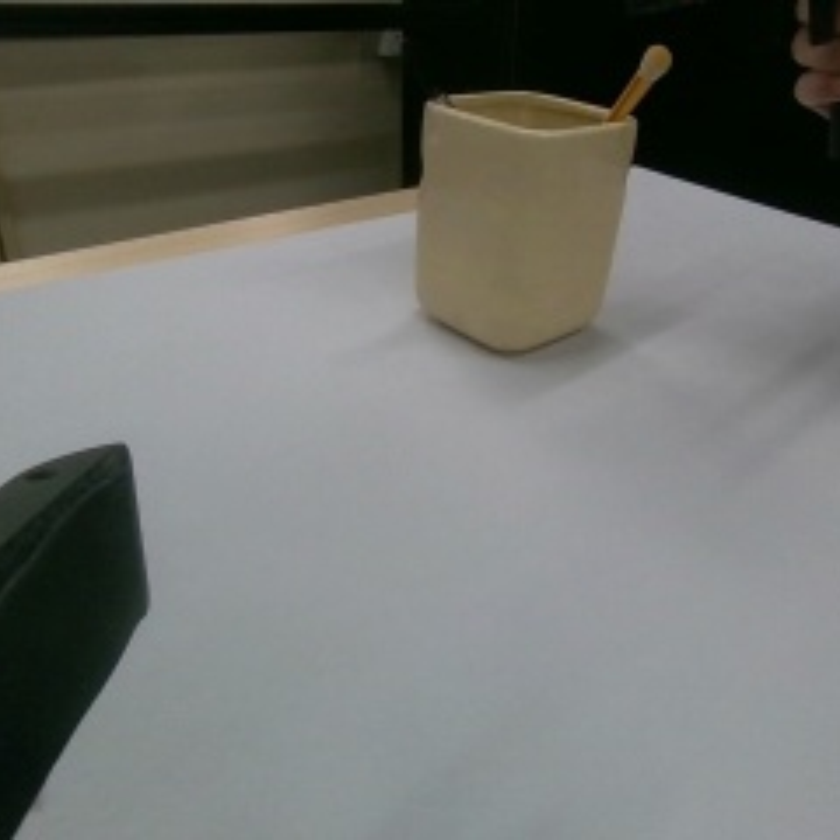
### Before I do anything, I need to know how wide the cup seen at [523, 218] is. Use cm. Just the number.
9.8

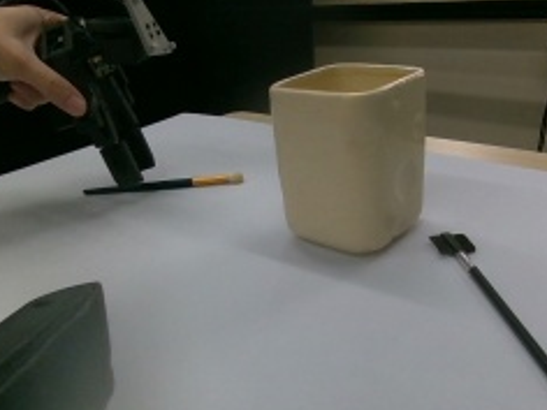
### Before I do anything, I need to know how wide the cream cup seen at [351, 156] is. Use cm. Just the number.
9.8

